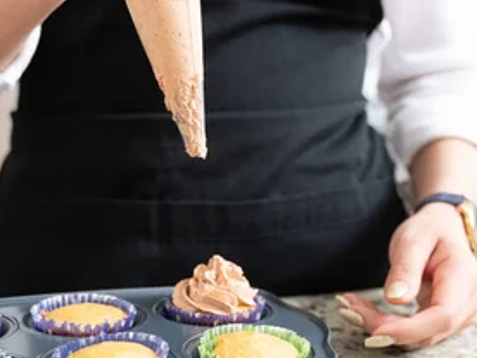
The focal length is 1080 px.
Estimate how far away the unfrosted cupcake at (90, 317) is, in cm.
90.8
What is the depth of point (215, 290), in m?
0.926
